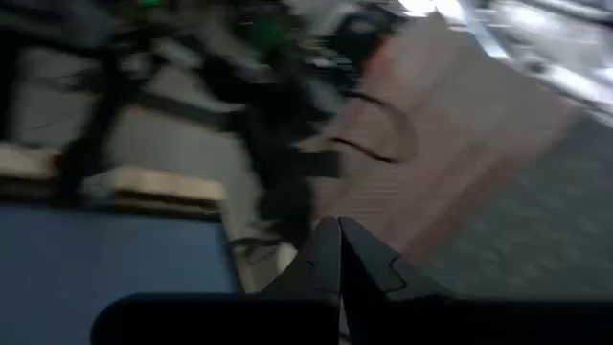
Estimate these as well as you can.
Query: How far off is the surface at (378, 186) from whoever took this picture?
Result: 1.810 metres
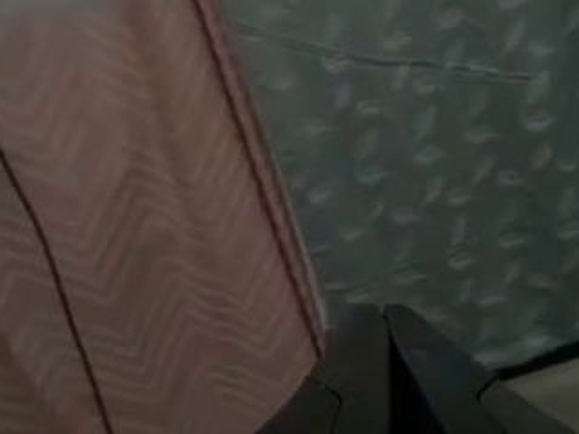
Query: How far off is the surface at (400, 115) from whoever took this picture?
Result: 1.447 metres
